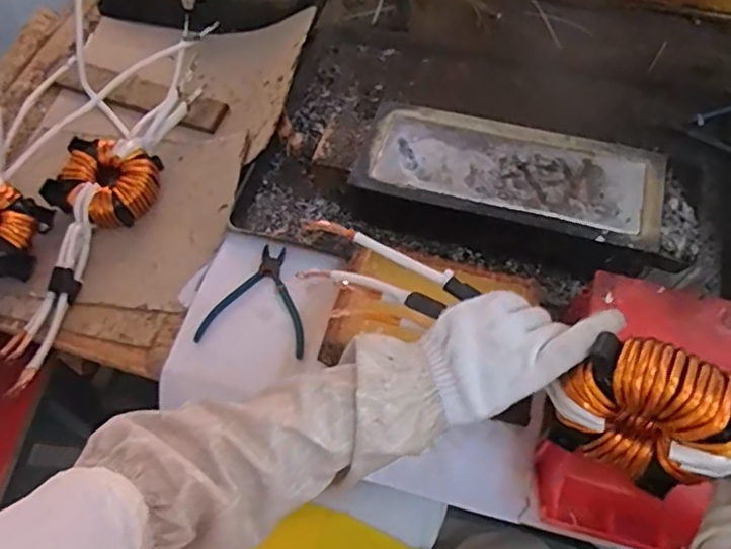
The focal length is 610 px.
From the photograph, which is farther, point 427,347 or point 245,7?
point 245,7

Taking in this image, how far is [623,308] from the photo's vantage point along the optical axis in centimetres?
57.5

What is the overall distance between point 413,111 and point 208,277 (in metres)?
0.321

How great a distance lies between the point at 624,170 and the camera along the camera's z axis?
0.692 meters

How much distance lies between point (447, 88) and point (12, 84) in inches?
26.10

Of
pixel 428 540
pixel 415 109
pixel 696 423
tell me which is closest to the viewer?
pixel 696 423

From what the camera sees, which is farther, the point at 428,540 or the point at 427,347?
the point at 428,540

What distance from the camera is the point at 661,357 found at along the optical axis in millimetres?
400

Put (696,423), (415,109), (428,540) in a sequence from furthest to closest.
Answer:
(415,109) > (428,540) > (696,423)

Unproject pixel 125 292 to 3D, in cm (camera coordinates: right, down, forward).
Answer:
(-30.0, 2.2, 76.3)

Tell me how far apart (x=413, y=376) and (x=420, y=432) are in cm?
3.9

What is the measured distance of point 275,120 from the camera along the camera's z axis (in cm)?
81.6

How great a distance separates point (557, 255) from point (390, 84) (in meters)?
0.374

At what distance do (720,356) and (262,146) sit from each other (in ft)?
1.910

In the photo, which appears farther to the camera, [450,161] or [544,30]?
[544,30]

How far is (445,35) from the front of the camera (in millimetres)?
955

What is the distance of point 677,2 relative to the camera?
0.992 meters

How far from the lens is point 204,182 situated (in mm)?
832

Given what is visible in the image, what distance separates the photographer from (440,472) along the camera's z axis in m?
0.621

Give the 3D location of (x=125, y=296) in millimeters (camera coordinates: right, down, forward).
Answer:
(-299, 27, 761)

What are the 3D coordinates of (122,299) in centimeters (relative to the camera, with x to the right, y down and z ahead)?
(-30.1, 3.1, 75.8)

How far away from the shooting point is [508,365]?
0.423m

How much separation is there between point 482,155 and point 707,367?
1.254ft
